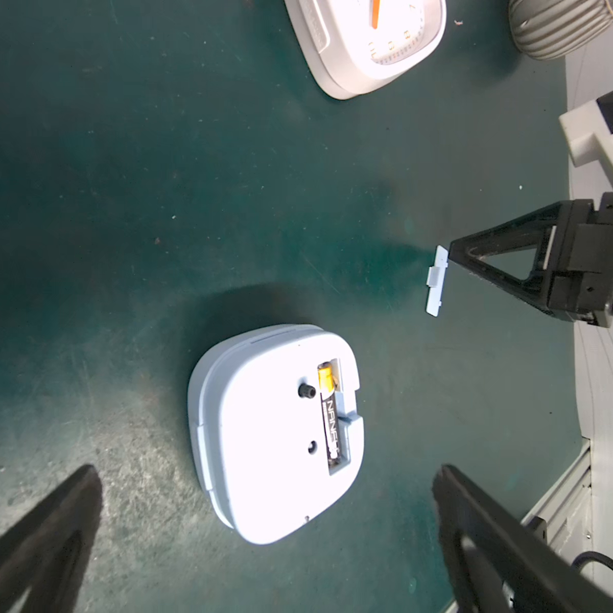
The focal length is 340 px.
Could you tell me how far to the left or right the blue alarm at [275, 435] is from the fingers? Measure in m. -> Best guess: 0.004 metres to the right.
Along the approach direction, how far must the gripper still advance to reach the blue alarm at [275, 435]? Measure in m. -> The blue alarm at [275, 435] is 0.053 metres ahead.
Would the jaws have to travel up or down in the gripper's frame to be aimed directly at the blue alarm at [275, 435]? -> It's down.
